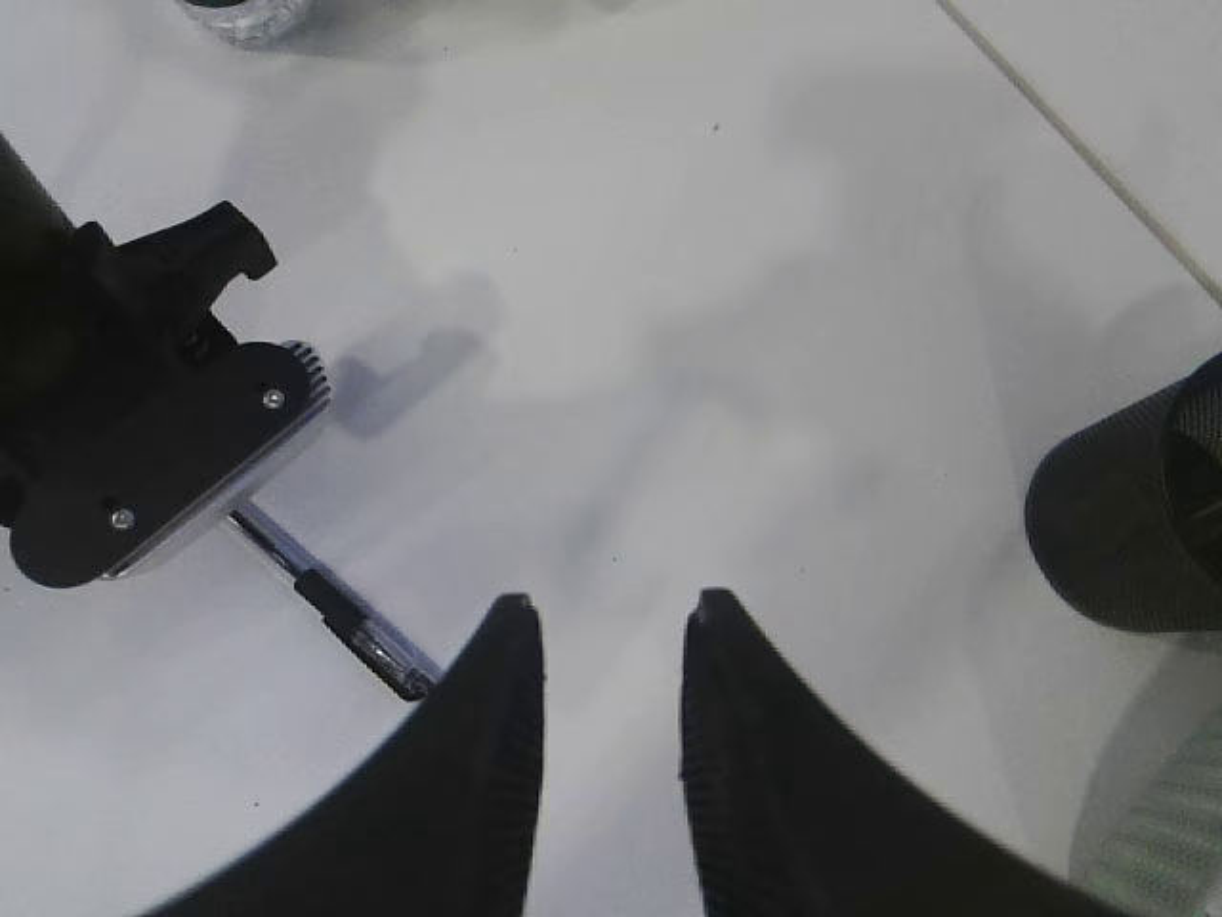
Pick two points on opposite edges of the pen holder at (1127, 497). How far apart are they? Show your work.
Actual size: about 7.4 cm
Opposite edges: (1123, 409), (1123, 627)
Size in the image = 627 - 409 = 218 px
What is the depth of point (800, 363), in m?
0.378
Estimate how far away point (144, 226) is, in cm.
41.3
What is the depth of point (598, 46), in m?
0.423
